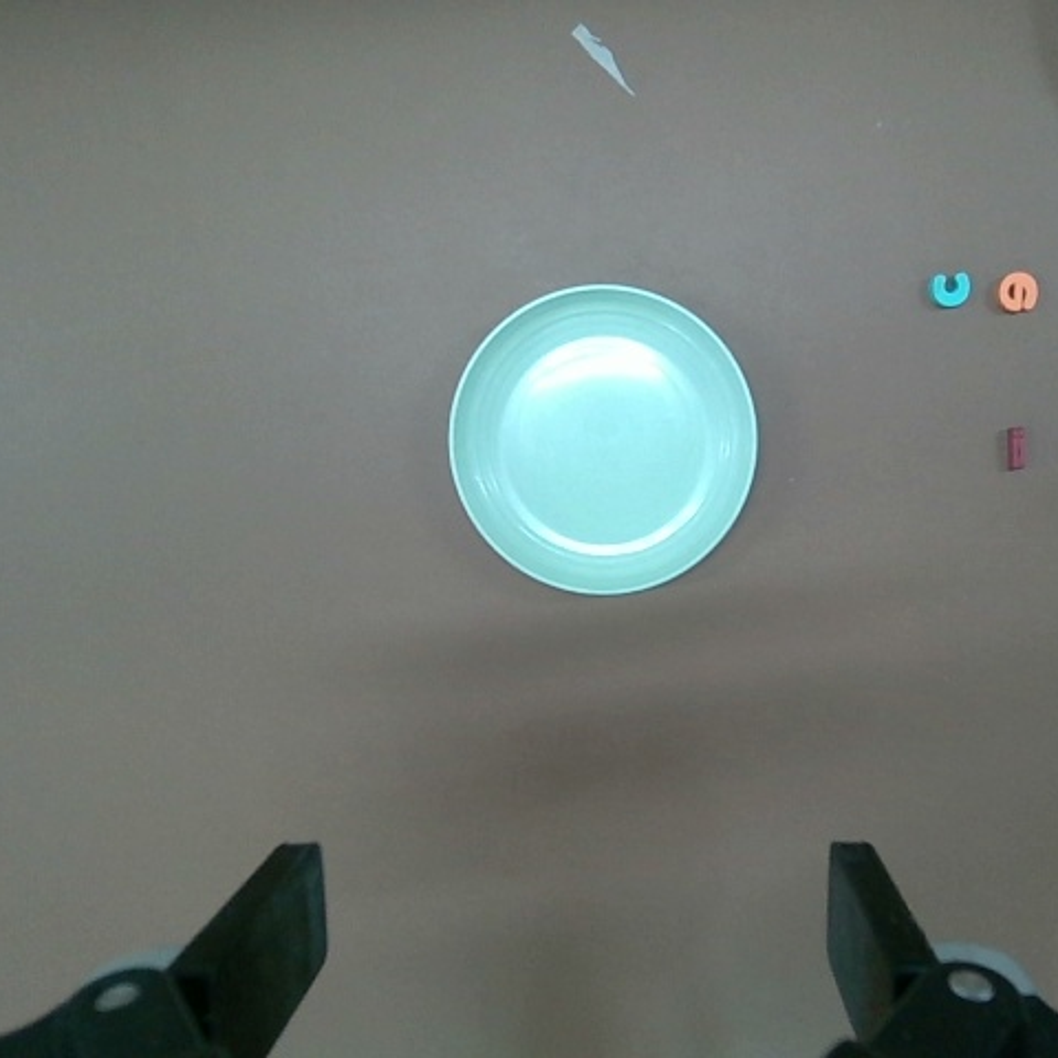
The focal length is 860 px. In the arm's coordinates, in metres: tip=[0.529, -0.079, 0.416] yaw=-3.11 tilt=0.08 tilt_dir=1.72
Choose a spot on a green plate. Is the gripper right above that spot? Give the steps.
Green plate: pixel (605, 428)
Going straight down, the gripper lands at: (612, 528)
Offset right in the image ≈ -0.003 m
Offset up in the image ≈ 0.066 m
Image right, in the arm's axes = (cos(yaw), sin(yaw)) = (cos(-3.11), sin(-3.11)) = (-1.000, -0.032)
Image up, in the arm's axes = (-sin(yaw), cos(yaw)) = (0.032, -1.000)
Move = offset right × image right + offset up × image up = -0.003 × (-1.000, -0.032) + 0.066 × (0.032, -1.000) = (0.005, -0.066) m
Goal = tip + move = (0.529, -0.079) + (0.005, -0.066) = (0.534, -0.145) m
Distance to move = √(0.005² + (-0.066)²) = 0.066 m
Lined up (within 0.02 m)? 0.066 ≥ 0.02, so no
